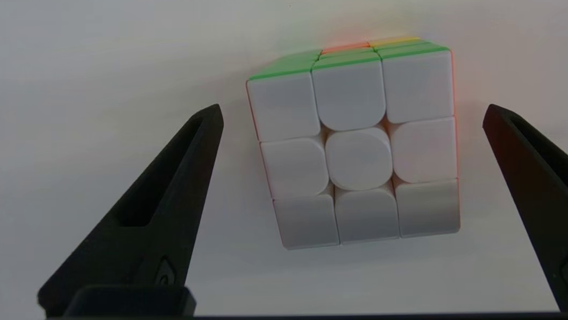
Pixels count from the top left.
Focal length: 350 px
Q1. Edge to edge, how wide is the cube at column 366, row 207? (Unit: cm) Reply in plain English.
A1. Around 1.8 cm across.

